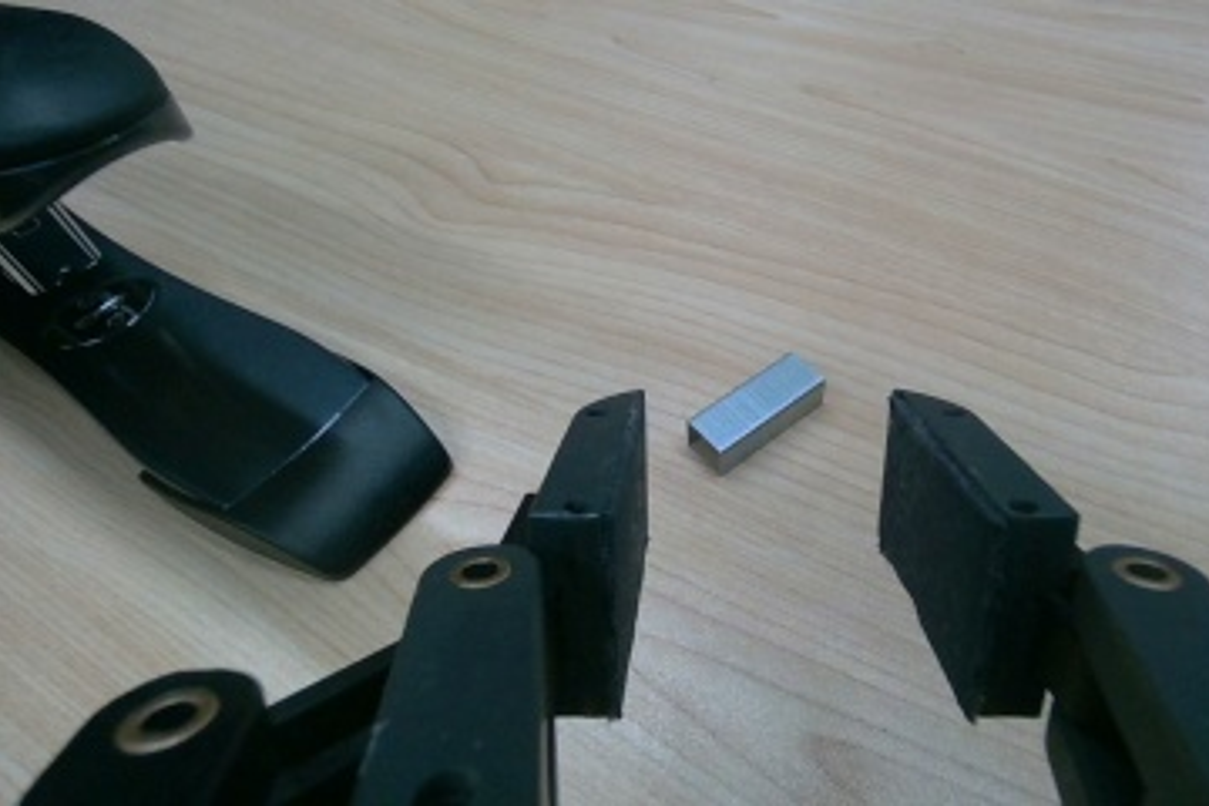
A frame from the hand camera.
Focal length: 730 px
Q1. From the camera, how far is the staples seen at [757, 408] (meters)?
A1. About 0.177 meters

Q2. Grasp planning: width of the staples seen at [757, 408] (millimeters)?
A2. About 15 millimeters

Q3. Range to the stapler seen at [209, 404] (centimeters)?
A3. About 17.5 centimeters

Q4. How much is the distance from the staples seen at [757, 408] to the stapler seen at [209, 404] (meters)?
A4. About 0.132 meters

